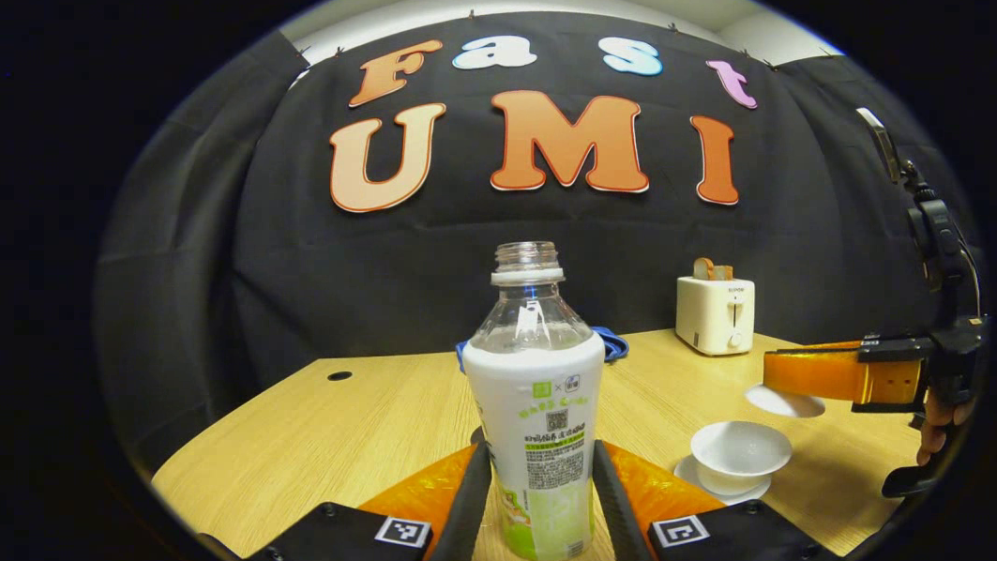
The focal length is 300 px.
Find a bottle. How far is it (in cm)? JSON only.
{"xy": [533, 351], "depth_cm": 10.1}
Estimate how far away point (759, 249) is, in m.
0.681
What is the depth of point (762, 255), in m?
0.688
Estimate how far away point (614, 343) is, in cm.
56.0
